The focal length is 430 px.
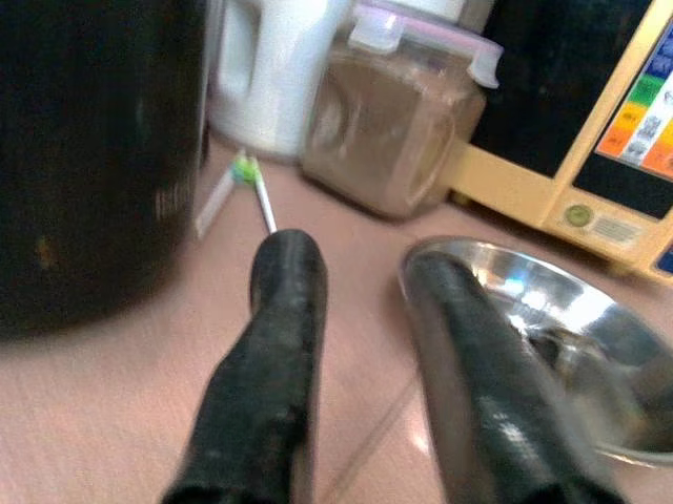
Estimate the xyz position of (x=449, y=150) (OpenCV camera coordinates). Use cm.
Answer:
(8.9, -7.9, 33.3)

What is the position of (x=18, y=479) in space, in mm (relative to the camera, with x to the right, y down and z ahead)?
(-93, 67, 125)

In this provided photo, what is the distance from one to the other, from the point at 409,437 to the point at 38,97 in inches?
6.89

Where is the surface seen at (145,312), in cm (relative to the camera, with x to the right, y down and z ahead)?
(-8.7, 2.8, 19.3)

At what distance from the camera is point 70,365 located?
160mm

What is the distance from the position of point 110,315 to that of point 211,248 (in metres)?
0.075

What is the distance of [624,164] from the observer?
1.083 feet

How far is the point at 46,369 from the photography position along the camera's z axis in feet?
0.512

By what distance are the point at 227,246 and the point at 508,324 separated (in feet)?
0.676

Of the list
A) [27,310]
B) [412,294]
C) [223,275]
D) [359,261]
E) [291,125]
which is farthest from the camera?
[291,125]

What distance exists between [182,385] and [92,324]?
0.163 feet

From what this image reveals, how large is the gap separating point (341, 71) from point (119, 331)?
23.5 cm

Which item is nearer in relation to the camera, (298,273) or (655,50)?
(298,273)

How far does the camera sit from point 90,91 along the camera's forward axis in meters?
0.130

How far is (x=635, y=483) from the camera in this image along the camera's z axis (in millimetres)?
183

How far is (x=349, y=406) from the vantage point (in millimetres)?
178

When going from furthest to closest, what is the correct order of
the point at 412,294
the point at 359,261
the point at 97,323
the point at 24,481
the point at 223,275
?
the point at 359,261 > the point at 223,275 > the point at 97,323 > the point at 24,481 > the point at 412,294

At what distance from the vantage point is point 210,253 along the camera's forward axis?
245 mm

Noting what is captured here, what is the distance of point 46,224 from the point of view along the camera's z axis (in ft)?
0.458

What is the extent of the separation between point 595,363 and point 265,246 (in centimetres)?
21.6

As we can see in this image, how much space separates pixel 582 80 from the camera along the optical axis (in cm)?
32.7

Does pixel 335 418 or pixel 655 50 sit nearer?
pixel 335 418

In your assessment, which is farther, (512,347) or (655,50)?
(655,50)
